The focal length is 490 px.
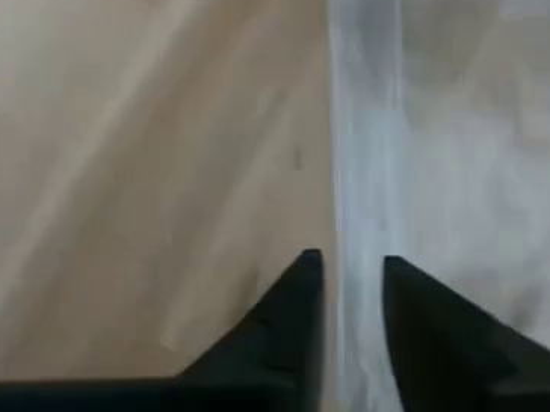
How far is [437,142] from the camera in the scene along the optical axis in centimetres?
12.8

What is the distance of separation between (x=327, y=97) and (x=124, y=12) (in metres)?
0.059

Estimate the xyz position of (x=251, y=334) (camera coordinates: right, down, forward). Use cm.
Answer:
(-0.3, 1.8, 6.9)

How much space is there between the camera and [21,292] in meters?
0.121

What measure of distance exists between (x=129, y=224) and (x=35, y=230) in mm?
22

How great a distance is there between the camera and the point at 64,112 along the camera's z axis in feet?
0.419

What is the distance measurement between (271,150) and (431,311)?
65 millimetres

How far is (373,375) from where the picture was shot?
118 mm

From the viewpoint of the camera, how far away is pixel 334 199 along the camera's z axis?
0.125 metres

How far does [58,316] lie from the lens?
0.120 metres

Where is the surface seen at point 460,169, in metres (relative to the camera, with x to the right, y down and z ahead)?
(0.049, -0.010, 0.127)

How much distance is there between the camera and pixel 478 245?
0.124 meters

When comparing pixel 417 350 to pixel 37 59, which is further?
pixel 37 59

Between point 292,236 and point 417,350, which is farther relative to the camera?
point 292,236

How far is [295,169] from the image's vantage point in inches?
4.99

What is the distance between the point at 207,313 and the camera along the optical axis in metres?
0.121

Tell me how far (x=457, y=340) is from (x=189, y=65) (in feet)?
0.319

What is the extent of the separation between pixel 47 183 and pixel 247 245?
0.052 metres

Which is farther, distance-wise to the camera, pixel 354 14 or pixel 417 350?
pixel 354 14

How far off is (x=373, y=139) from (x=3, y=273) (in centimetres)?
9.7

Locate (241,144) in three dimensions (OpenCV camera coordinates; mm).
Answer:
(-9, -16, 128)
